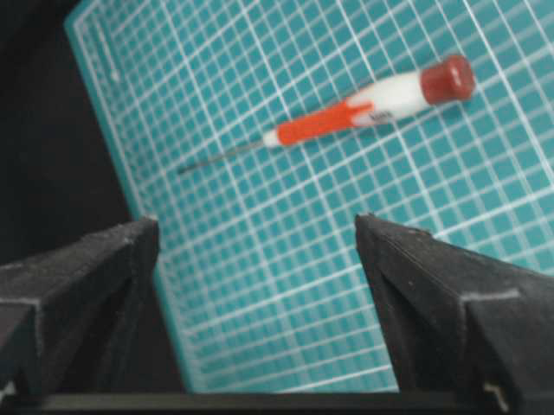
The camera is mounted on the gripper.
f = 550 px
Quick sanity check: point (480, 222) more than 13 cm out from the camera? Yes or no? yes
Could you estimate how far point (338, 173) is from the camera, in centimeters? 27.2 cm
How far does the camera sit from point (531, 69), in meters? 0.217 m
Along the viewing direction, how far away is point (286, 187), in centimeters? 29.1 cm
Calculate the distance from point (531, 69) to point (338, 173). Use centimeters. 9.6 cm
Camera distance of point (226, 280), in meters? 0.321 m
